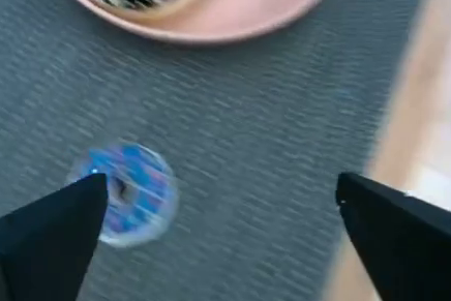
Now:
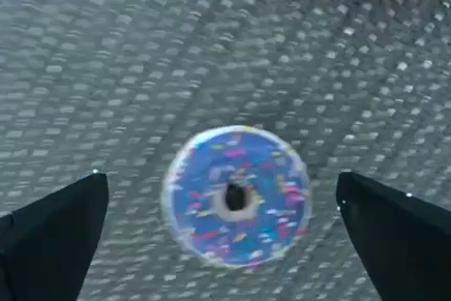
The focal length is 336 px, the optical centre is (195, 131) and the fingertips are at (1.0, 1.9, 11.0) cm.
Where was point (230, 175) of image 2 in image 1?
[116, 172]
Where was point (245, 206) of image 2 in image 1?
[131, 196]
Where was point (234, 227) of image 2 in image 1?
[125, 209]
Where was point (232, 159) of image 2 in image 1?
[115, 160]
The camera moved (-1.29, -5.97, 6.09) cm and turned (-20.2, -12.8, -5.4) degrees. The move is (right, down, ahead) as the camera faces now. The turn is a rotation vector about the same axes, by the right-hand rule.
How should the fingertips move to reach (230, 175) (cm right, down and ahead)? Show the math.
In image 1: (116, 172)
Lens distortion: small
Corrected for the turn = (116, 172) rotated by (20.2, 12.8, 5.4) degrees = (194, 48)
Parallax in y = 48 - 175 = -127 px
Pixels from centre = 48 - 131 = -83 px
Depth = (focal length * move down - pixels from centre * move ahead) / parallax = (336 * (-5.97) - (-83) * 6.09) / (-127) = (-2005.92 - (-505.47)) / (-127) = -1500.45 / (-127) = 11.8 cm
Right of the camera = (x - centre x) * depth / focal length = (230 - 195) * 11.8 / 336 = 1.2 cm
Down from the camera = (y - centre y) * depth / focal length = (175 - 131) * 11.8 / 336 = 1.5 cm
Offset = (right, down, depth) - fingertips = (1.2, 1.5, 11.8) - (1.0, 1.9, 11.0) = (0.2, -0.4, 0.8) cm
Would the fingertips close on that exact spot? maybe
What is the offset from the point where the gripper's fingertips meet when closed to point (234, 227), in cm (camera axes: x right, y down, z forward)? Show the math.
In image 1: (125, 209)
Lens distortion: small
Corrected for the turn = (125, 209) rotated by (20.2, 12.8, 5.4) degrees = (201, 85)
Parallax in y = 85 - 227 = -142 px
Pixels from centre = 85 - 131 = -46 px
Depth = (focal length * move down - pixels from centre * move ahead) / parallax = (336 * (-5.97) - (-46) * 6.09) / (-142) = (-2005.92 - (-280.14)) / (-142) = -1725.78 / (-142) = 12.2 cm
Right of the camera = (x - centre x) * depth / focal length = (234 - 195) * 12.2 / 336 = 1.4 cm
Down from the camera = (y - centre y) * depth / focal length = (227 - 131) * 12.2 / 336 = 3.5 cm
Offset = (right, down, depth) - fingertips = (1.4, 3.5, 12.2) - (1.0, 1.9, 11.0) = (0.4, 1.6, 1.2) cm
Would the fingertips close on that exact spot? no
